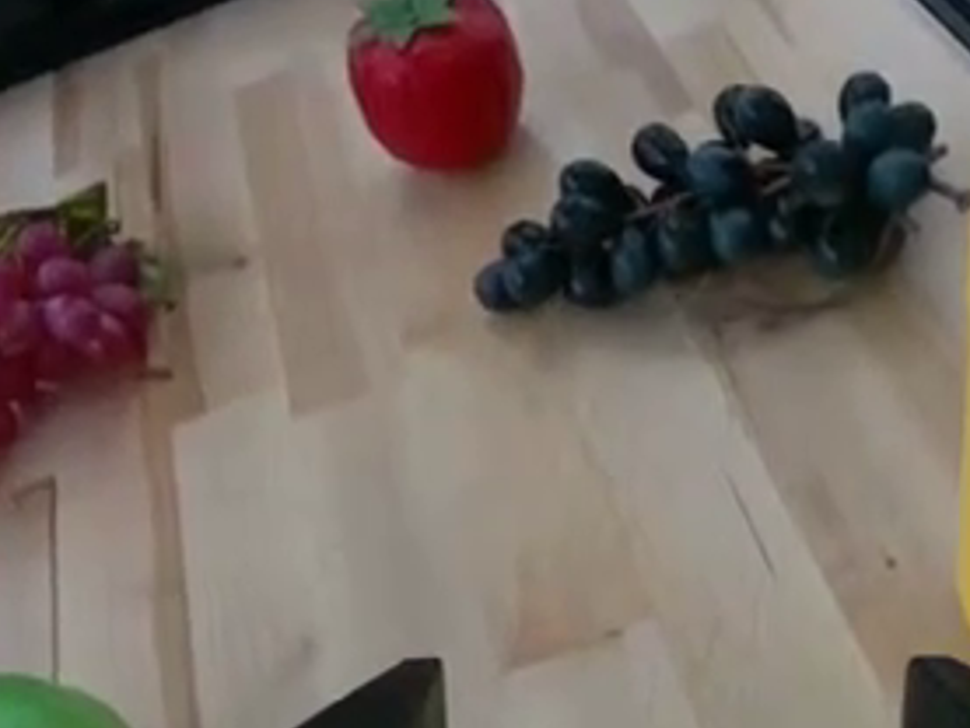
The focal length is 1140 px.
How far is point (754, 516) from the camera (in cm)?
32.1
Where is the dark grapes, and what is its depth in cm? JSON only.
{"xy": [726, 173], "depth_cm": 35.5}
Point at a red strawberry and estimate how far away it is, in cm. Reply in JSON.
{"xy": [435, 71], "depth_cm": 39.9}
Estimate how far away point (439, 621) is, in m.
0.325
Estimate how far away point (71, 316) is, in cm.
39.4
